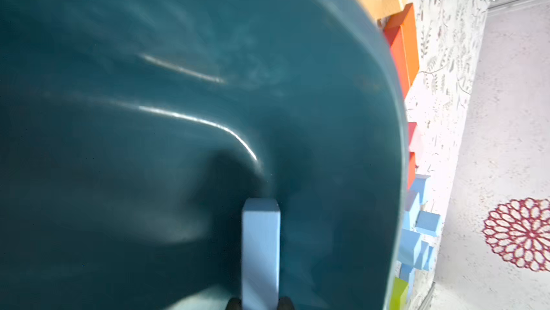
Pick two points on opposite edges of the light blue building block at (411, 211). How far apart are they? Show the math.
Physical size ≈ 4.7 cm
Opposite edges: (409, 230), (414, 191)
Size in pixels = √((414 - 409)² + (230 - 191)²) = 39 px
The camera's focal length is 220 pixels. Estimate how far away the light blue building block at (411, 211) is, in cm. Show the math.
Depth = focal length · physical size / size in pixels = 220 · 4.7 / 39 = 26.5 cm
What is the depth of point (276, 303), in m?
0.079
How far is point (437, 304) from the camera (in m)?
0.681
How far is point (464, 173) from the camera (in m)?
0.615
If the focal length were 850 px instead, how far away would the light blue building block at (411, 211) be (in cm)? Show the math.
Depth = focal length · physical size / size in pixels = 850 · 4.7 / 39 = 102.4 cm
